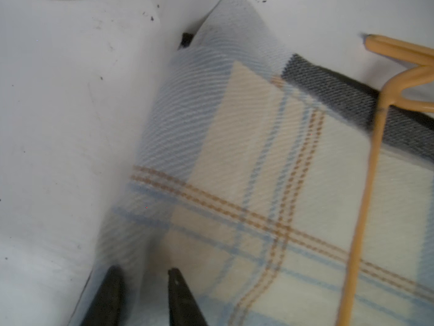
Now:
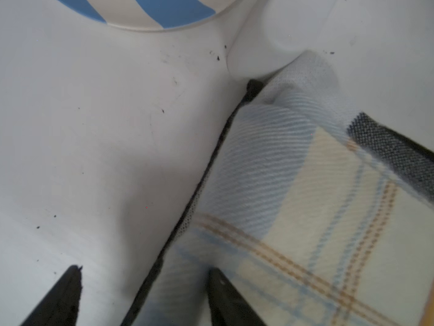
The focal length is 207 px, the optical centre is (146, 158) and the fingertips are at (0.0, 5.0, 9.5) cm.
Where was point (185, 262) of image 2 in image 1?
[117, 218]
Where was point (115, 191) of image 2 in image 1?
[61, 166]
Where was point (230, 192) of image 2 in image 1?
[151, 139]
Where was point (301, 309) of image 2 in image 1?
[239, 246]
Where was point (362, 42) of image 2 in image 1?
out of view
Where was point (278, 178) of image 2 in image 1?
[197, 116]
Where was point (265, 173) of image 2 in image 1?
[183, 113]
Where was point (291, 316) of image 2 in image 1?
[229, 254]
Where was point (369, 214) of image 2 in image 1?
[296, 144]
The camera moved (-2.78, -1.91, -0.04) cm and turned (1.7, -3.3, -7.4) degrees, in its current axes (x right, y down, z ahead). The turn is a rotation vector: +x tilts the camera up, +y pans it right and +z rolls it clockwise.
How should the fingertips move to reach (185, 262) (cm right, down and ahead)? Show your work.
Same point in image 1: (117, 218)
Lens distortion: small
Corrected for the turn = (117, 218) rotated by (-1.7, 3.3, 7.4) degrees = (121, 221)
Shift in x = 121 - 185 = -64 px
Pixels from centre = 121 - 146 = -25 px
Depth = (focal length × move right - pixels from centre × move ahead) / shift = (207 × (-2.78) - (-25) × (-0.04)) / (-64) = (-575.46 - 1) / (-64) = -576.46 / (-64) = 9.0 cm
Right of the camera ≈ 1.7 cm
Down from the camera ≈ 4.2 cm
From the fingertips = (right, down, depth) - fingertips = (1.7, 4.2, 9.0) - (0.0, 5.0, 9.5) = (1.7, -0.8, -0.5) cm
Between the fingers? yes
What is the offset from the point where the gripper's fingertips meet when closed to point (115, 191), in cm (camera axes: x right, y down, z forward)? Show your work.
Same point in image 1: (61, 166)
Lens distortion: small
Corrected for the turn = (61, 166) rotated by (-1.7, 3.3, 7.4) degrees = (74, 162)
Shift in x = 74 - 115 = -41 px
Pixels from centre = 74 - 146 = -72 px
Depth = (focal length × move right - pixels from centre × move ahead) / shift = (207 × (-2.78) - (-72) × (-0.04)) / (-41) = (-575.46 - 2.88) / (-41) = -578.34 / (-41) = 14.1 cm
Right of the camera = (x - centre x) × depth / focal length = (115 - 146) × 14.1 / 207 = -2.1 cm
Down from the camera = (y - centre y) × depth / focal length = (191 - 158) × 14.1 / 207 = 2.2 cm
From the fingertips = (right, down, depth) - fingertips = (-2.1, 2.2, 14.1) - (0.0, 5.0, 9.5) = (-2.1, -2.8, 4.6) cm
Between the fingers? no
